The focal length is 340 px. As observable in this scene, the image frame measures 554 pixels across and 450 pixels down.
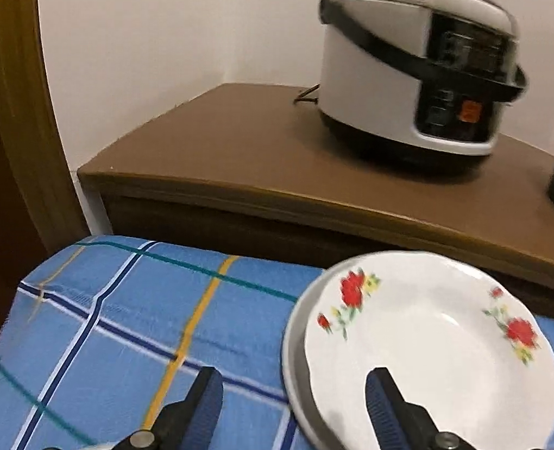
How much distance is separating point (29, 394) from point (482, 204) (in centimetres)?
41.7

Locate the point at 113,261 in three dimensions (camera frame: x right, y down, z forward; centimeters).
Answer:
(-14.3, 2.7, 26.6)

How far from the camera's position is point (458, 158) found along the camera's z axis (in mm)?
290

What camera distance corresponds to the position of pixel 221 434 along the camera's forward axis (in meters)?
0.157

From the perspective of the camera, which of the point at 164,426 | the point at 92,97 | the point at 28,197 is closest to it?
the point at 164,426

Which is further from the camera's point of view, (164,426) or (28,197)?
(28,197)

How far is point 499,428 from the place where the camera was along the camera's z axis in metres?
0.144

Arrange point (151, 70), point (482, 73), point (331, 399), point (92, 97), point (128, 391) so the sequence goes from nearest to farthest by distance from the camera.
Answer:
point (331, 399), point (128, 391), point (482, 73), point (92, 97), point (151, 70)

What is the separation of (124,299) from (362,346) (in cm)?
17.7

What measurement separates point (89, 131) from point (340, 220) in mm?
294

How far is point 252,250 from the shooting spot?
31.6cm

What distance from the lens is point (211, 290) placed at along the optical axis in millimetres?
242

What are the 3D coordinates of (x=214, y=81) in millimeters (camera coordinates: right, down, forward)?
(-119, -278, 592)

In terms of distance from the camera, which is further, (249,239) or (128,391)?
(249,239)

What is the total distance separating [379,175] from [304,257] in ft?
0.353

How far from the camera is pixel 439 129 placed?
0.891 ft

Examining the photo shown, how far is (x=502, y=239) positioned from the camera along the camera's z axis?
241mm

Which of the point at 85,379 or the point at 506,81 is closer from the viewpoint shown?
the point at 85,379

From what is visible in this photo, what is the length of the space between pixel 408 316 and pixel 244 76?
1.865ft

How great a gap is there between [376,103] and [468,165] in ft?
0.381

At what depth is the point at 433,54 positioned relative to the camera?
0.234 metres

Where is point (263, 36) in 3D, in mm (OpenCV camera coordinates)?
(-30, -366, 568)

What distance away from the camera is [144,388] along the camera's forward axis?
0.178 m
